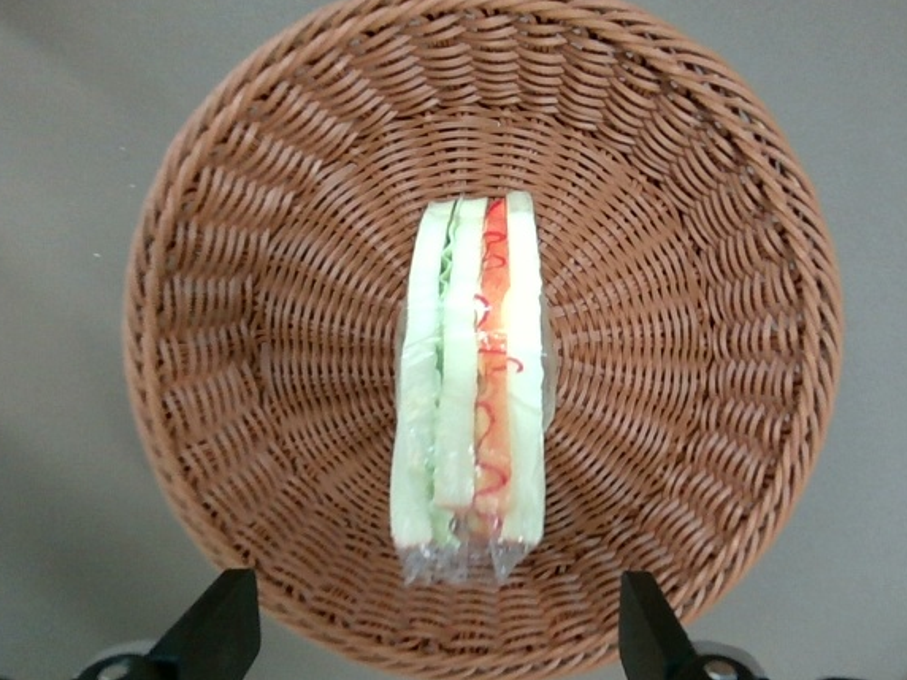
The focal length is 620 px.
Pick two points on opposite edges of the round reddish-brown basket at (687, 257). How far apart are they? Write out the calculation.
Real span ≈ 29.1 cm
Opposite edges: (126, 339), (839, 339)
Apparent span = 839 - 126 = 713 px
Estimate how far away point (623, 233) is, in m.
0.281
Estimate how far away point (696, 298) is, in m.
0.287
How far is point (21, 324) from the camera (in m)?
0.307
